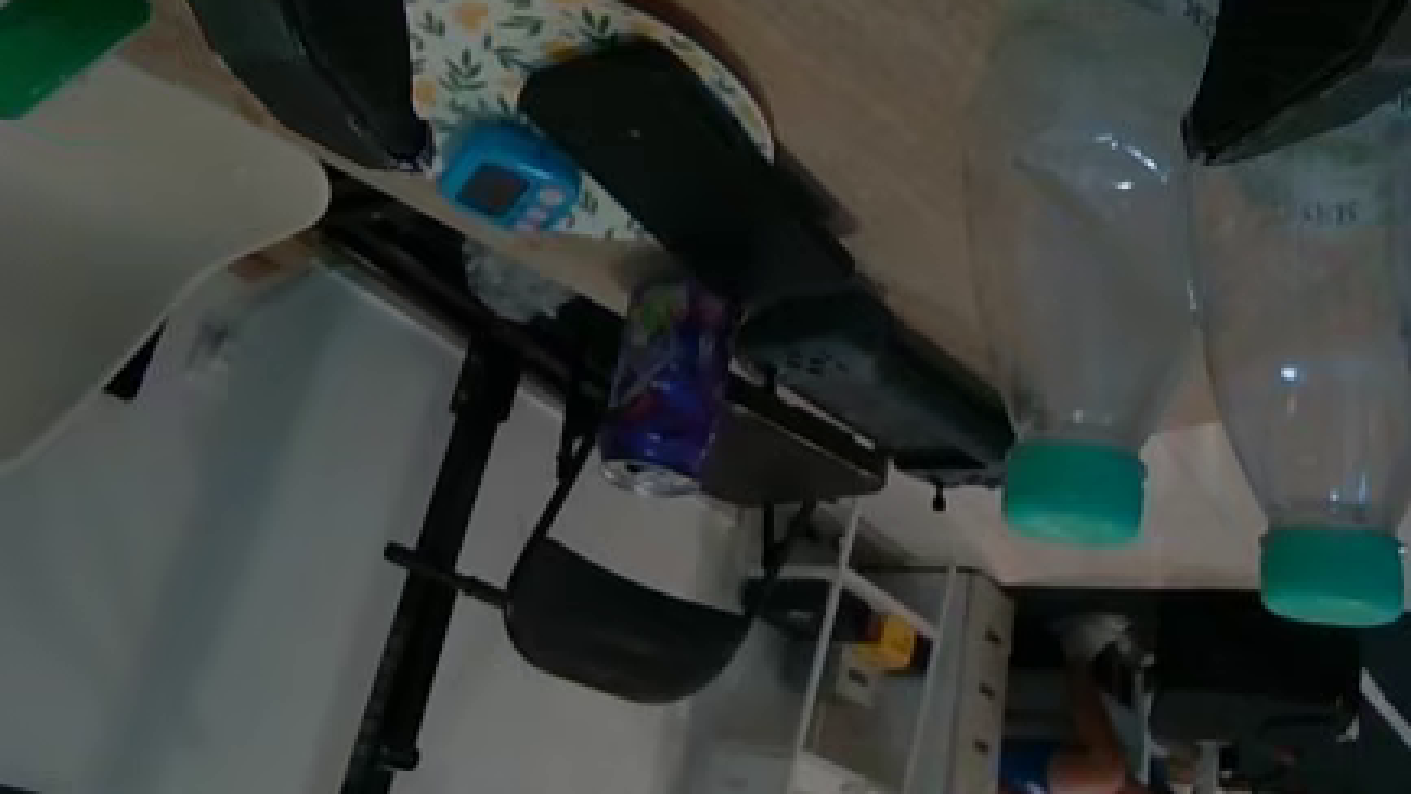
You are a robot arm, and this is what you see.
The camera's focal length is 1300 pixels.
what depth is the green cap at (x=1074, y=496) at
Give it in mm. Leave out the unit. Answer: 275
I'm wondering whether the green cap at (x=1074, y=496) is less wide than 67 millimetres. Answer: Yes
